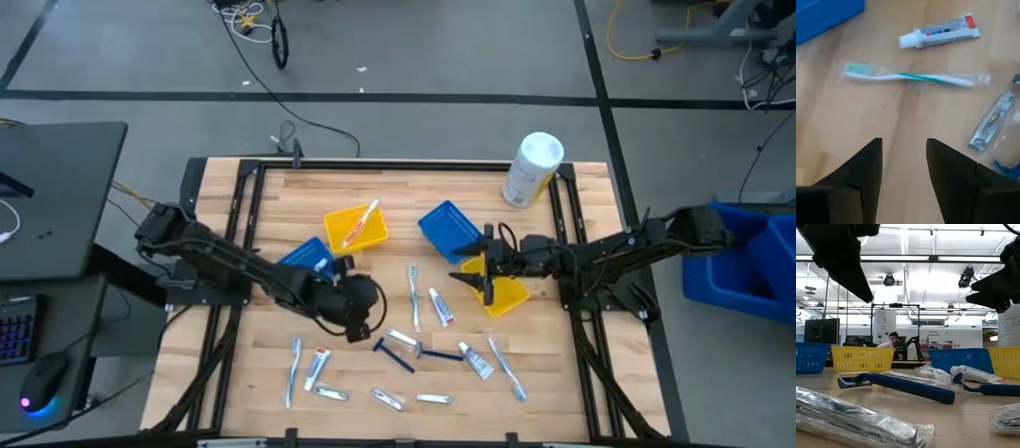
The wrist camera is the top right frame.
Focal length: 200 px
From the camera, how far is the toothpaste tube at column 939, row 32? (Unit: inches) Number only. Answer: 10.0
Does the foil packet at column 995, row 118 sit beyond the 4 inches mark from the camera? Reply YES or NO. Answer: YES
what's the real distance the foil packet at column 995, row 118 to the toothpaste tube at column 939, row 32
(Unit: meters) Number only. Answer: 0.121
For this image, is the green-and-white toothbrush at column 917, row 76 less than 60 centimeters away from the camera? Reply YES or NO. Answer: YES
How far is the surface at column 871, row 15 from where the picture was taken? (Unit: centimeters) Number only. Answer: 29.6
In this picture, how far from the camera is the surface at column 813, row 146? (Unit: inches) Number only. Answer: 9.4
